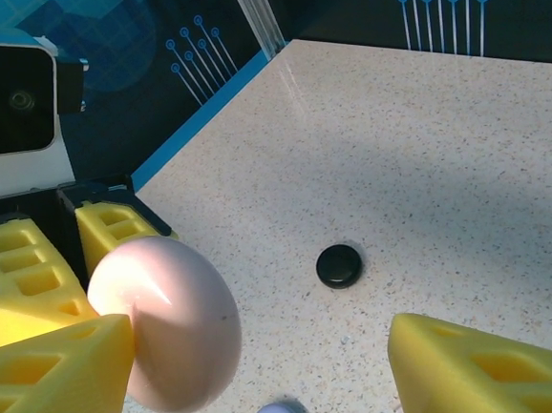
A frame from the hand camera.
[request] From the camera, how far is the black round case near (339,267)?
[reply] About 0.390 m.
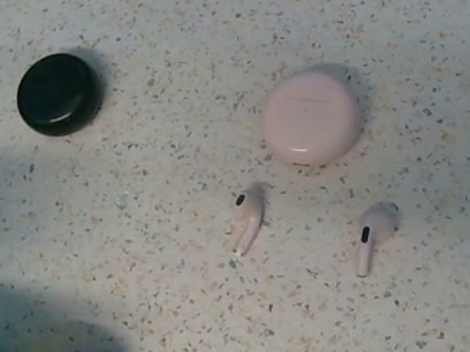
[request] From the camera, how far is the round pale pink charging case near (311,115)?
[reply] About 0.275 m.
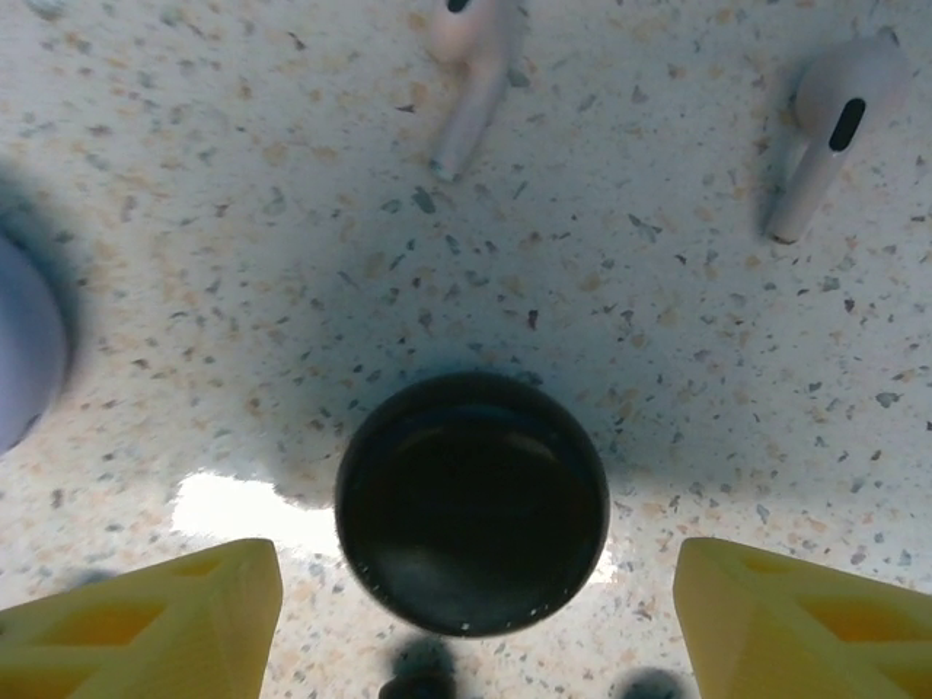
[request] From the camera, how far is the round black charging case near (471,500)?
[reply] About 0.099 m.
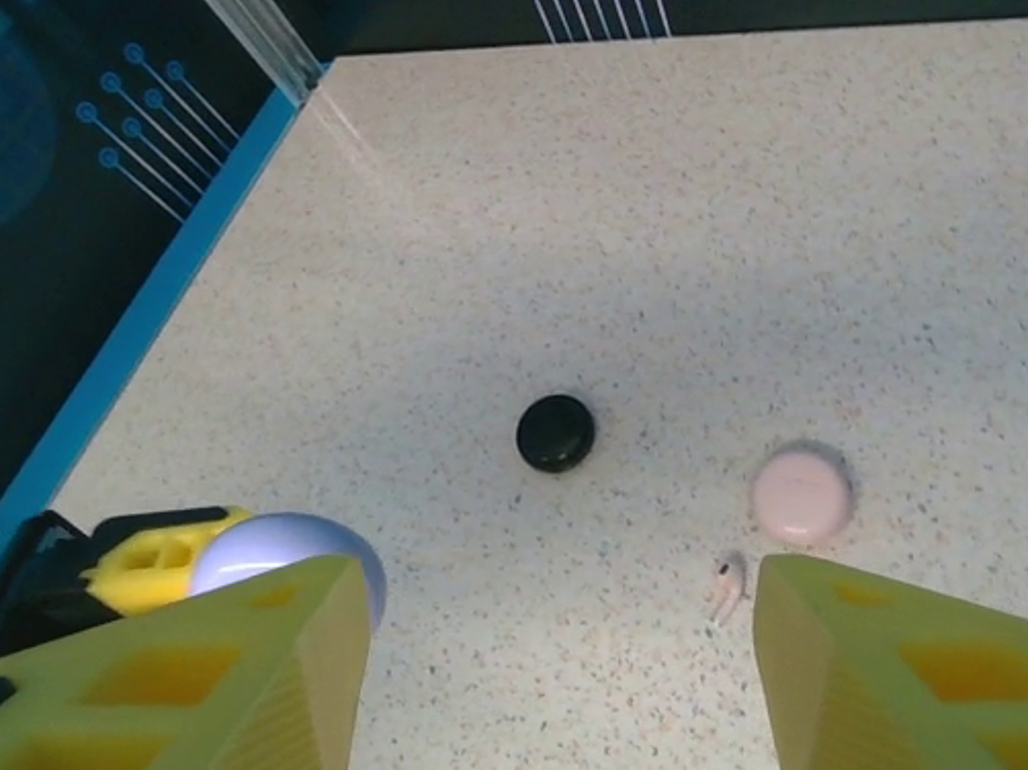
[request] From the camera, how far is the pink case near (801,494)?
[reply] About 0.405 m.
